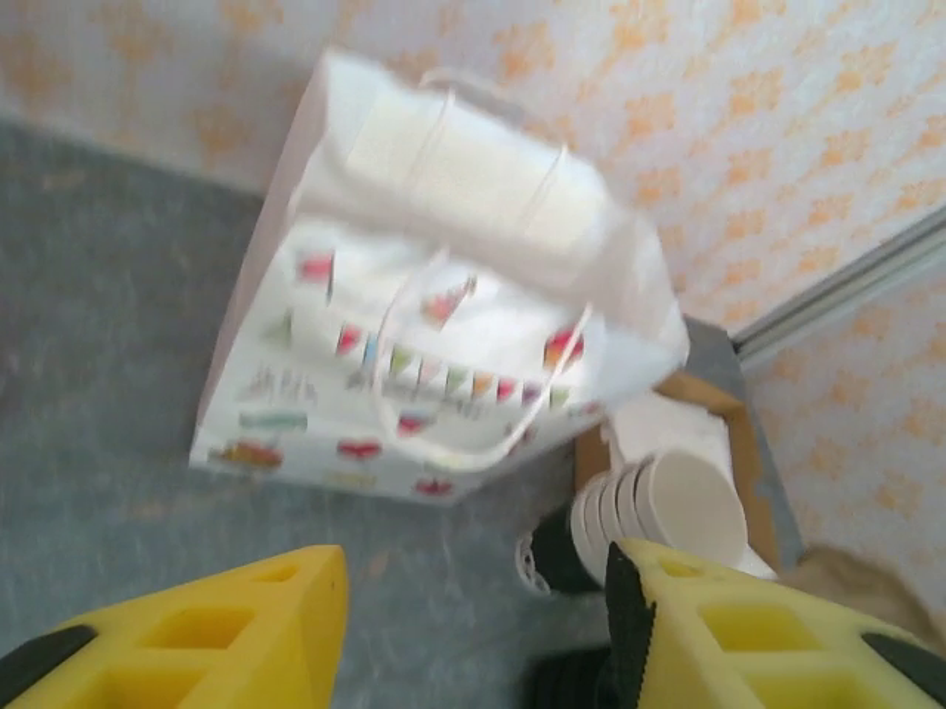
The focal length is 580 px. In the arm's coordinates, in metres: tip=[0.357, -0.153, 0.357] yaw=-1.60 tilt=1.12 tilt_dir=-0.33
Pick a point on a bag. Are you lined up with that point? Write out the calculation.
Bag: pixel (448, 302)
Going straight down, the gripper lands at: (174, 692)
Offset right in the picture ≈ 0.048 m
Offset up in the picture ≈ 0.144 m
Picture right, in the arm's axes = (cos(yaw), sin(yaw)) = (cos(-1.60), sin(-1.60)) = (-0.029, -1.000)
Picture up, in the arm's axes = (-sin(yaw), cos(yaw)) = (1.000, -0.029)
Move = offset right * picture right + offset up * picture up = 0.048 * (-0.029, -1.000) + 0.144 * (1.000, -0.029) = (0.143, -0.052) m
New position = tip + move = (0.357, -0.153) + (0.143, -0.052) = (0.500, -0.205) m
Distance to move = sqrt(0.143^2 + (-0.052)^2) = 0.152 m
Lined up (within 0.02 m)? 0.152 >= 0.02, so no
